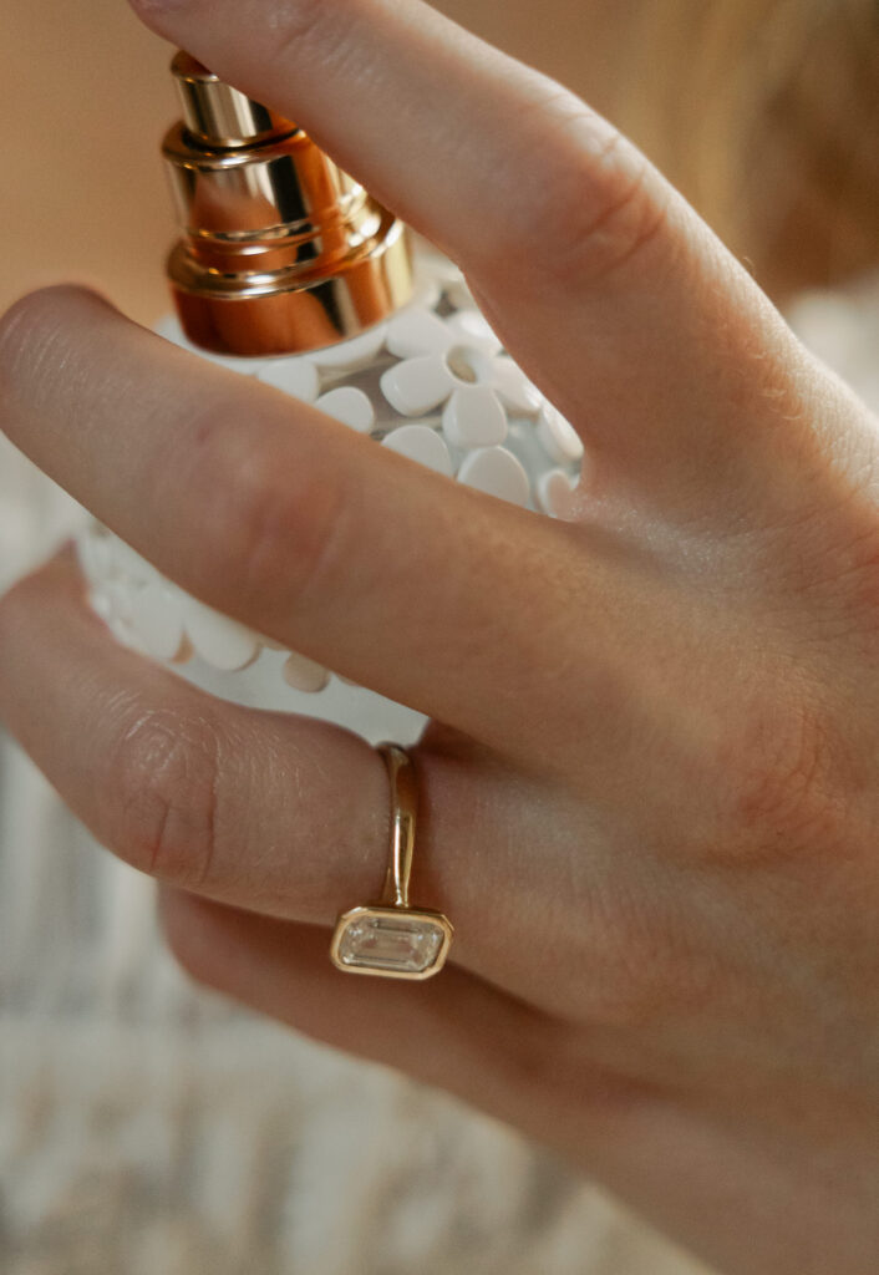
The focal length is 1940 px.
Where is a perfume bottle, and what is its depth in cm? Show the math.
Location: (328, 354)
Endpoints: (293, 123), (333, 721)
Size in pixels = √((333 - 293)² + (721 - 123)²) = 599 px
Physical size ≈ 5.8 cm
Depth = focal length × physical size / size in pixels = 1940 × 5.8 / 599 = 18.8 cm
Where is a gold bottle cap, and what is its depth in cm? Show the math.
Location: (272, 230)
Endpoints: (172, 62), (344, 338)
Size in pixels = √((344 - 172)² + (338 - 62)²) = 325 px
Physical size ≈ 3.1 cm
Depth = focal length × physical size / size in pixels = 1940 × 3.1 / 325 = 18.5 cm
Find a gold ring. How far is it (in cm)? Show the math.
Location: (394, 917)
Endpoints: (391, 975), (404, 748)
Size in pixels = √((404 - 391)² + (975 - 748)²) = 227 px
Physical size ≈ 2.2 cm
Depth = focal length × physical size / size in pixels = 1940 × 2.2 / 227 = 18.8 cm
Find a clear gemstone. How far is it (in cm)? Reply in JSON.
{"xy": [391, 943], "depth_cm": 18.5}
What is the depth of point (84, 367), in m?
0.173
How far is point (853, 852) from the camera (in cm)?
18.5
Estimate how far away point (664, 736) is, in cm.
17.4
